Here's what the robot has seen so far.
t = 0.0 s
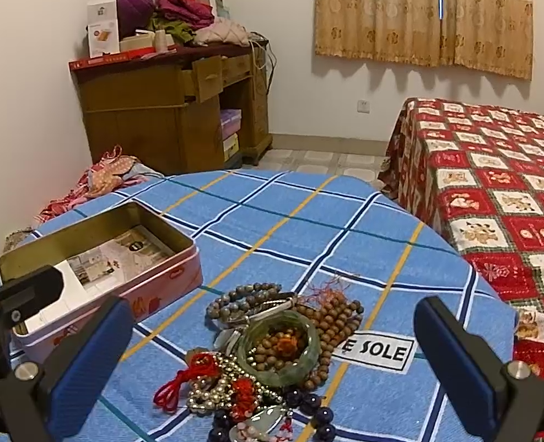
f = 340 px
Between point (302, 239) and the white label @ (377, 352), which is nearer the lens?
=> The white label @ (377, 352).
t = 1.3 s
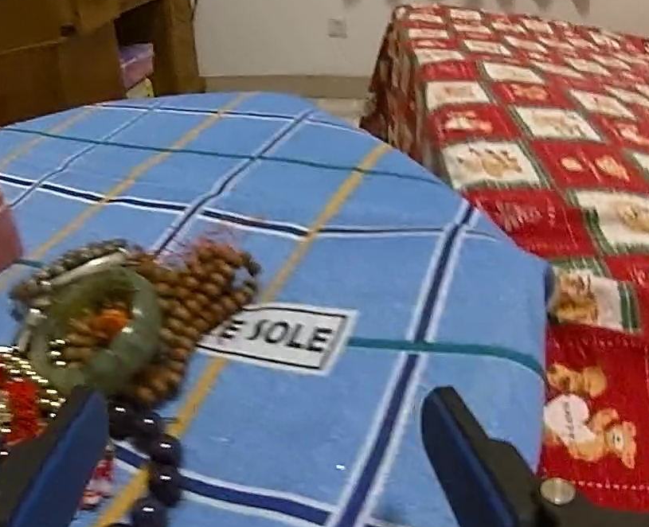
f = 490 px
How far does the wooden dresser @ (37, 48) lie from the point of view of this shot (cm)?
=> 102.7 centimeters.
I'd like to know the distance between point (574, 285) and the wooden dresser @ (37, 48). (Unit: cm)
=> 131.1 centimeters.
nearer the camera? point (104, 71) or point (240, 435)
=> Point (240, 435).
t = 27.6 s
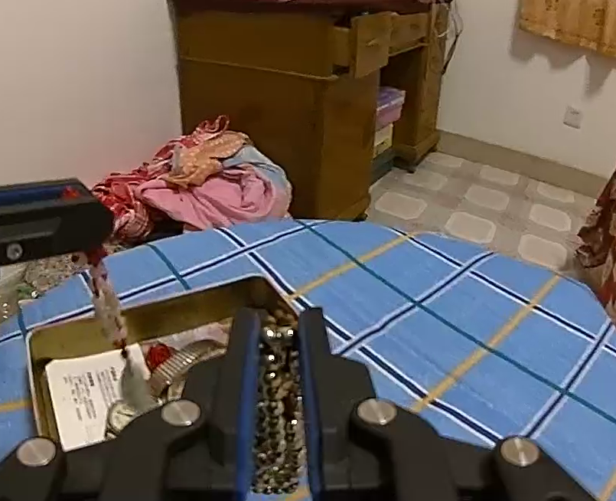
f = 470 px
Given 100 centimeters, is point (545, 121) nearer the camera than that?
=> No.
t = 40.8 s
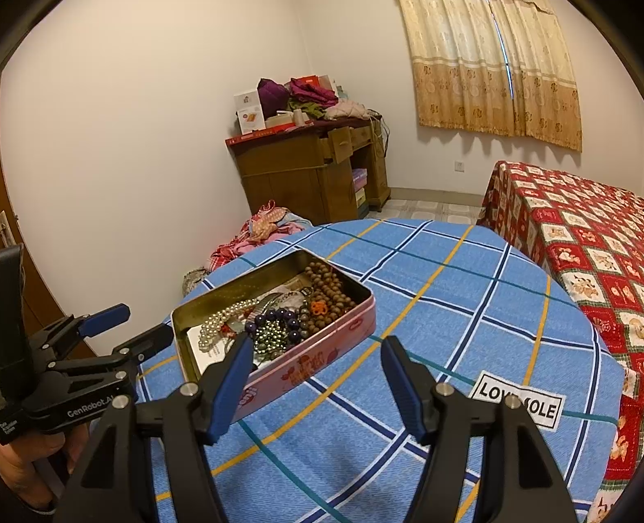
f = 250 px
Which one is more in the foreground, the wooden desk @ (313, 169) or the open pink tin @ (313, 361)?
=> The open pink tin.
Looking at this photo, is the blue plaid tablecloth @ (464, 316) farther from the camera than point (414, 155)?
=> No.
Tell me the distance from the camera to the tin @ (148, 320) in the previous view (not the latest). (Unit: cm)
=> 35.5 centimeters.
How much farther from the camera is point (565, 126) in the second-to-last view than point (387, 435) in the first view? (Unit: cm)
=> 173.9 centimeters.
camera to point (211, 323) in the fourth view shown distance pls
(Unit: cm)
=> 29.5 centimeters.
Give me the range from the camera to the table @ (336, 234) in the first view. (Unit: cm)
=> 39.8 centimeters.
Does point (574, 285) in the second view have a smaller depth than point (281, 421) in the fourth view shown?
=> No.
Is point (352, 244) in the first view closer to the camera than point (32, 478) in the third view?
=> No.
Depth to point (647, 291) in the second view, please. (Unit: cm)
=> 22.9 centimeters.
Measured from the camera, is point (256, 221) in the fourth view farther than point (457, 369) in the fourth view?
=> Yes.
